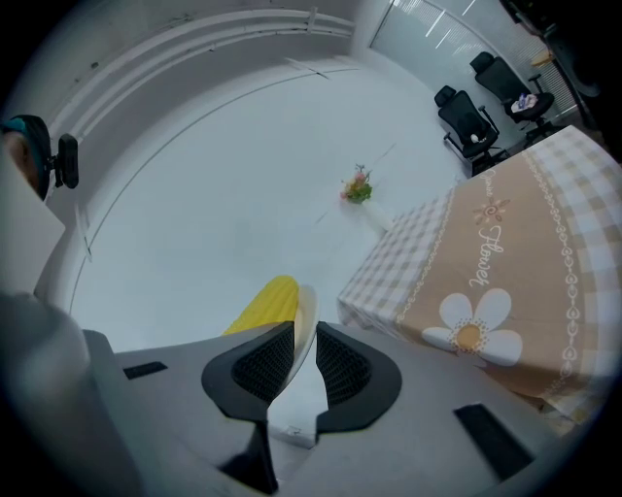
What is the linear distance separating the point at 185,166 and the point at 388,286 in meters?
1.14

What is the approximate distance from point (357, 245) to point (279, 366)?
0.71 meters

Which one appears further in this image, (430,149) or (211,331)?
(430,149)

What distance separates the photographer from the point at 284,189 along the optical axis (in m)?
0.71

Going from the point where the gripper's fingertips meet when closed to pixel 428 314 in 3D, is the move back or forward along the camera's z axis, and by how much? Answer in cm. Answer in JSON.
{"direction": "forward", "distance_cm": 12.7}

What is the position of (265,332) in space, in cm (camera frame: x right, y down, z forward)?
(-2.8, 5.5, 8.7)

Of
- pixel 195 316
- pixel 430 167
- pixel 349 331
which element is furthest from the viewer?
pixel 430 167

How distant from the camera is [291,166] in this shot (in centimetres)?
73.2

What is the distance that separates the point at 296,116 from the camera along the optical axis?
2.625 feet

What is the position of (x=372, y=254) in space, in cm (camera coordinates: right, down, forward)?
(31.5, 3.3, 68.8)

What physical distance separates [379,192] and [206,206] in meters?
0.96

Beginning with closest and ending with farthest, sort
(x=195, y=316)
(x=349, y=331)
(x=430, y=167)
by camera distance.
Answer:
(x=349, y=331)
(x=195, y=316)
(x=430, y=167)

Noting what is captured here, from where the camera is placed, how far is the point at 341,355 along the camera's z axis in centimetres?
7.2

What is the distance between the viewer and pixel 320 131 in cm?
80.9

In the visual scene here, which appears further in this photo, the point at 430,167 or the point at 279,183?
the point at 430,167

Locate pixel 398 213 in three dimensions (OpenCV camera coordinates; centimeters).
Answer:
(56.0, -21.9, 81.7)

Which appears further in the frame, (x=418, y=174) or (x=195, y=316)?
(x=418, y=174)

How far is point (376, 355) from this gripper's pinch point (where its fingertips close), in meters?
0.06

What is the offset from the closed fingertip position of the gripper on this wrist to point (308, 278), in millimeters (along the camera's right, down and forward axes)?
(6, 85, 560)

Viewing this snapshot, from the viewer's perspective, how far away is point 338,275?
2.272 feet

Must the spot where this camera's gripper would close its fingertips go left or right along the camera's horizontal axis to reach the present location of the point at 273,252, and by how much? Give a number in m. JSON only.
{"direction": "left", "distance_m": 0.153}

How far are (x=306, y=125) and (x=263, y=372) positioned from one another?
3.745ft

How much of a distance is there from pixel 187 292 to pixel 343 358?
0.78 meters

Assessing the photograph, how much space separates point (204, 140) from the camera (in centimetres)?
66.8

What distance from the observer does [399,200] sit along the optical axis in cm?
83.6

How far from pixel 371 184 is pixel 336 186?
238 millimetres

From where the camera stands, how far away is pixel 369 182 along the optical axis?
31.93 inches
